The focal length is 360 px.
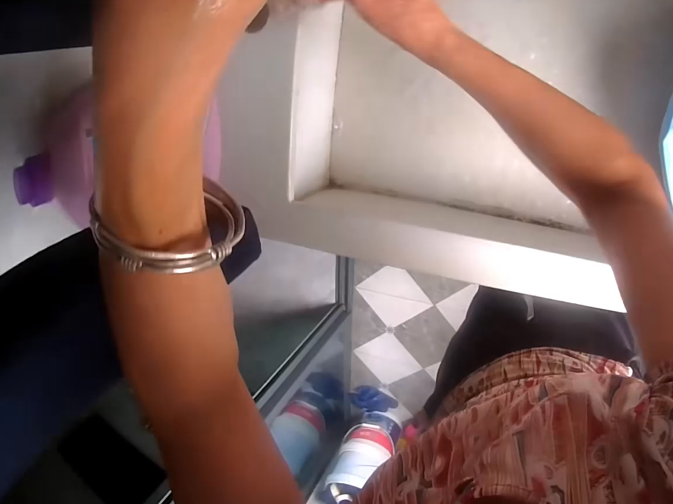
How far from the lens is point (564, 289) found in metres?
0.337

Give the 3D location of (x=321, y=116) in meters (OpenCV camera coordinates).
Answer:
(-0.027, -0.204, 0.521)

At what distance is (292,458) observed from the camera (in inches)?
70.25

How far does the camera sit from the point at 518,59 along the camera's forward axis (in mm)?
395

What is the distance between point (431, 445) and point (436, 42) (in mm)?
293

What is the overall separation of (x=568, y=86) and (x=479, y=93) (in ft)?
0.883

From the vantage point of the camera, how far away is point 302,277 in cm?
187.5

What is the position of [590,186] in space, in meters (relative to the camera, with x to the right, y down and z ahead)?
(0.173, -0.046, 0.201)

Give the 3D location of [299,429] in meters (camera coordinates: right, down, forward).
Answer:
(-0.239, 0.984, 1.839)

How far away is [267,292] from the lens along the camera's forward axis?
6.937 feet

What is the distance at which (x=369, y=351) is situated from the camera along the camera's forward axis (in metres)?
1.843

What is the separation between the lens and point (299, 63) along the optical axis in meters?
0.405

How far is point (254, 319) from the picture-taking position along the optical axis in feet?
7.633

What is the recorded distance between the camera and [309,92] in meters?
0.459
